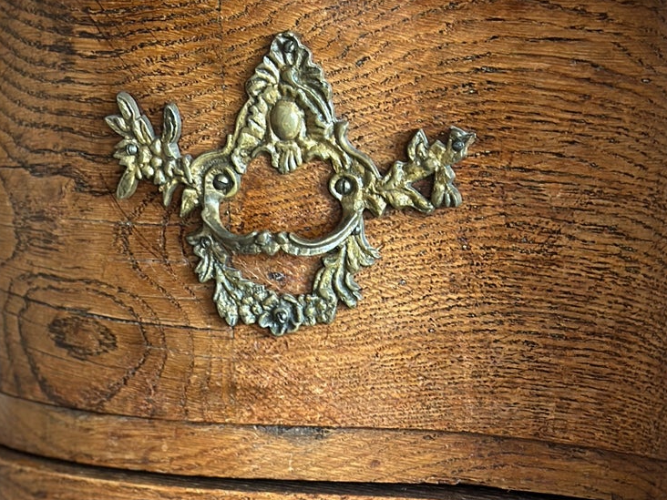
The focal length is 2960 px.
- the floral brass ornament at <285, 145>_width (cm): 12
